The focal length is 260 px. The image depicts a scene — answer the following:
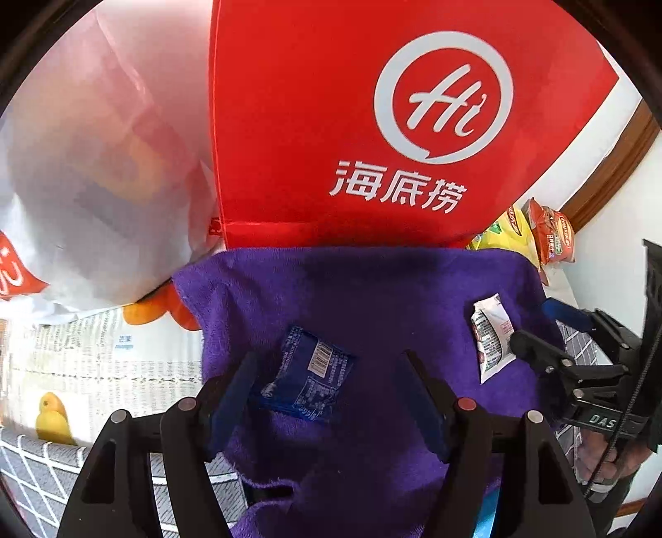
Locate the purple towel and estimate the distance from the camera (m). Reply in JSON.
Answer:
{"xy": [372, 298], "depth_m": 0.196}

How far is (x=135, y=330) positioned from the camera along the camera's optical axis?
14.8cm

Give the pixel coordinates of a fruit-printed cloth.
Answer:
[104, 356]

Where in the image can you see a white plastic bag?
(91, 166)

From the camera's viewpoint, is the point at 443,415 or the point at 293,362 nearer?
the point at 443,415

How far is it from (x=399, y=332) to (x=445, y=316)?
0.05 metres

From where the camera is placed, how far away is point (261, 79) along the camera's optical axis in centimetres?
7.4

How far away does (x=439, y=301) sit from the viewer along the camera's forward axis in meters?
0.21

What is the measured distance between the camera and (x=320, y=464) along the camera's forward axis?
0.440 feet

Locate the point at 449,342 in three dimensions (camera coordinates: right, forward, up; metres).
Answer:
(0.107, 0.199, -0.048)

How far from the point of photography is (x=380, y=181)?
0.14 metres

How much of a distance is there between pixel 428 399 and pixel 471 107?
0.458 feet

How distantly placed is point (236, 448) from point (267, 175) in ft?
0.47

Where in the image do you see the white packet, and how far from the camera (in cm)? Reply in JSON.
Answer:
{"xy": [490, 335], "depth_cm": 19.5}

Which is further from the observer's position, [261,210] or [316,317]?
[316,317]

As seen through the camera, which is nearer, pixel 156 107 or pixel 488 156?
pixel 156 107

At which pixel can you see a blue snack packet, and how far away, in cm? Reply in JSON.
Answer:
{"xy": [308, 375], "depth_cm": 14.5}

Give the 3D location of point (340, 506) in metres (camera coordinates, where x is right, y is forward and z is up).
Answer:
(0.009, 0.121, -0.144)

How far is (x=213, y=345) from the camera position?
5.11 inches

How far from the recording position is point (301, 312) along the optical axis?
0.577ft

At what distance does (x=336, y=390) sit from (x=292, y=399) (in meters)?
0.03

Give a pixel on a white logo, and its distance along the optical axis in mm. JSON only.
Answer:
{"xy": [384, 106], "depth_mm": 95}

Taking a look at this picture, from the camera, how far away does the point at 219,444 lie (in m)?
0.07
